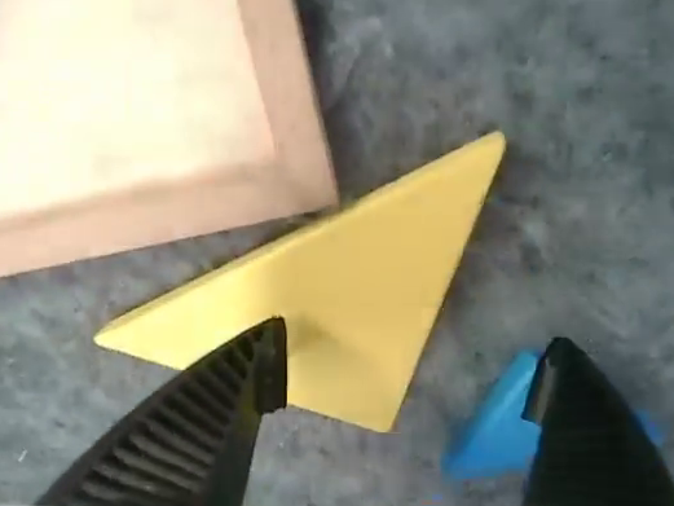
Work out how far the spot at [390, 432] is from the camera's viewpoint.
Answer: 14.6 cm
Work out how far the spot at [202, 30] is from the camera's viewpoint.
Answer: 11.3 cm
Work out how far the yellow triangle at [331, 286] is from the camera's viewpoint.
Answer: 12.7 cm
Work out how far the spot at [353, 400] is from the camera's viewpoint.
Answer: 13.7 cm
